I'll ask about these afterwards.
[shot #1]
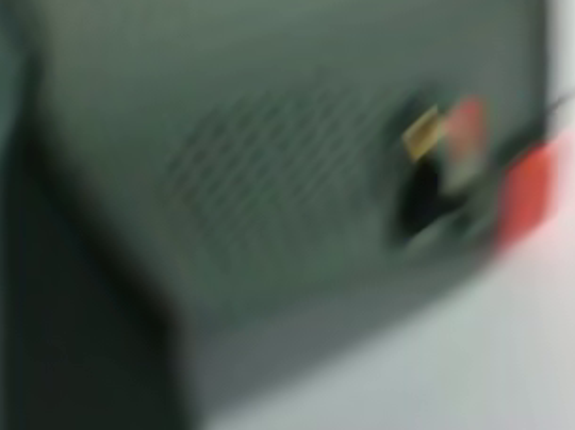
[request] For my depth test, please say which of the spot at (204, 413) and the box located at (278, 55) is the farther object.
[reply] Between the box located at (278, 55) and the spot at (204, 413), the one that lies farther from the camera is the spot at (204, 413).
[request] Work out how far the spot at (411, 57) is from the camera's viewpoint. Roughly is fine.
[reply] The spot at (411, 57) appears at a camera distance of 423 millimeters.
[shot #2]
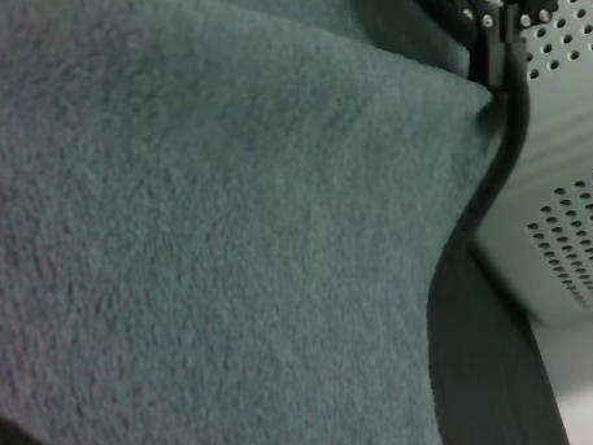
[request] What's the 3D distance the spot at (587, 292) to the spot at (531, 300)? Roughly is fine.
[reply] The spot at (587, 292) and the spot at (531, 300) are 33 millimeters apart.
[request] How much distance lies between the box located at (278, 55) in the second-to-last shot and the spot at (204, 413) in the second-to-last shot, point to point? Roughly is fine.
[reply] A string stretched from the box located at (278, 55) in the second-to-last shot to the spot at (204, 413) in the second-to-last shot would measure 252 millimeters.
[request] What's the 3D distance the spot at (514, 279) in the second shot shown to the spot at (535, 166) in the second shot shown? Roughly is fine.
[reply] The spot at (535, 166) in the second shot shown lies at a distance from the spot at (514, 279) in the second shot shown of about 99 millimeters.
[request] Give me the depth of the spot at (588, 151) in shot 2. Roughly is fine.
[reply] The camera sees the spot at (588, 151) in shot 2 at a depth of 371 millimeters.
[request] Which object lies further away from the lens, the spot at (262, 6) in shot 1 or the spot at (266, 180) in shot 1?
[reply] From the camera's viewpoint, the farther of the spot at (262, 6) in shot 1 and the spot at (266, 180) in shot 1 is the spot at (266, 180) in shot 1.
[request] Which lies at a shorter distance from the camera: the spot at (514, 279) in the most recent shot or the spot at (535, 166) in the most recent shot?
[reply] Between the spot at (514, 279) in the most recent shot and the spot at (535, 166) in the most recent shot, the one that comes first in depth is the spot at (535, 166) in the most recent shot.
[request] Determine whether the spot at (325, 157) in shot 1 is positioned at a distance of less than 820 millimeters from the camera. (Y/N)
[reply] Y.
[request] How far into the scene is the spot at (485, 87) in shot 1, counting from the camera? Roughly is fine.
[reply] The spot at (485, 87) in shot 1 has a depth from the camera of 447 millimeters.
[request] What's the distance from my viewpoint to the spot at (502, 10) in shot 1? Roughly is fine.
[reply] Seen from the camera, the spot at (502, 10) in shot 1 lies at a depth of 414 millimeters.
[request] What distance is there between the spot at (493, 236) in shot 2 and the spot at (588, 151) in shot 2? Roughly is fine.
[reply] The actual distance between the spot at (493, 236) in shot 2 and the spot at (588, 151) in shot 2 is close to 72 millimeters.
